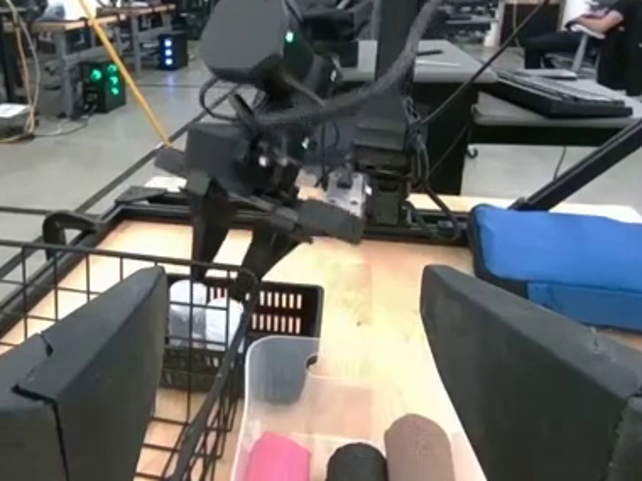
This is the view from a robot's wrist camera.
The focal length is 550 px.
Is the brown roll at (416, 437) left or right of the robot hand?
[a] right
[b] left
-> a
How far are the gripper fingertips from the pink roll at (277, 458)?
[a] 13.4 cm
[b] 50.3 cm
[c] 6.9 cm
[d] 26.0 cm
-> d
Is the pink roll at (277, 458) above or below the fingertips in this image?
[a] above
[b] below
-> b
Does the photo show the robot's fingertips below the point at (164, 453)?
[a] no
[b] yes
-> a
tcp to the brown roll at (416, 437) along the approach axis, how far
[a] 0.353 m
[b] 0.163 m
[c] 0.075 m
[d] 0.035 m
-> b
